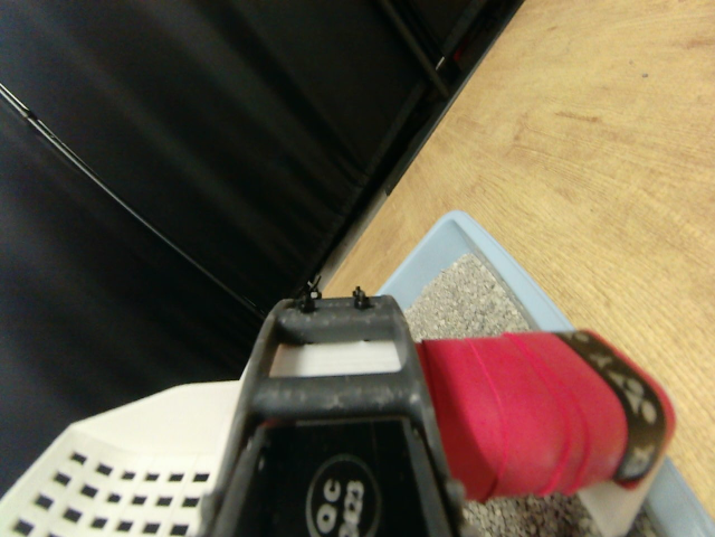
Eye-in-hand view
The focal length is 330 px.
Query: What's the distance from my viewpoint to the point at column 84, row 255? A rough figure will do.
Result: 55 centimetres.
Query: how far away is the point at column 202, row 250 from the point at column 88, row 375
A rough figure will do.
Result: 26 centimetres.
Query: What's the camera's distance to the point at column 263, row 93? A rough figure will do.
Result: 60 centimetres.
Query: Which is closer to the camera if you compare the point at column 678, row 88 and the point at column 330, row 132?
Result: The point at column 678, row 88.
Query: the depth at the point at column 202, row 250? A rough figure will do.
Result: 63 centimetres.
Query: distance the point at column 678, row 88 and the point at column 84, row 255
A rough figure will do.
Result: 72 centimetres.
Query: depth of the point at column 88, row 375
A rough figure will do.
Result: 54 centimetres.
